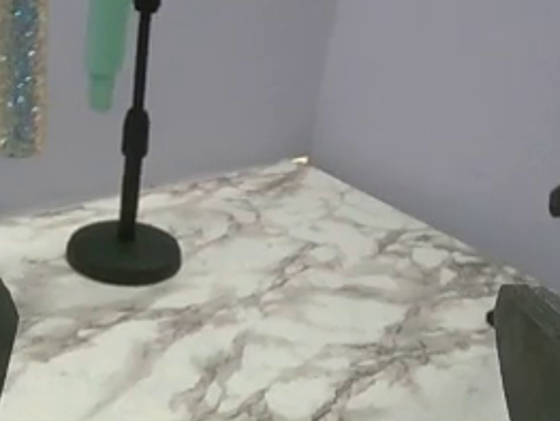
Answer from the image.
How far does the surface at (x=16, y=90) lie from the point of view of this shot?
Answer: approx. 56.9 cm
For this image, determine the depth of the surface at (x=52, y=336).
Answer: approx. 68.1 cm
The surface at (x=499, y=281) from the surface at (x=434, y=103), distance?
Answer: approx. 24.5 cm
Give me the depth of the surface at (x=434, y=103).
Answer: approx. 103.0 cm
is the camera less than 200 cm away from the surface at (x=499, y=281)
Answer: yes
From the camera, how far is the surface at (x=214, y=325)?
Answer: approx. 73.5 cm
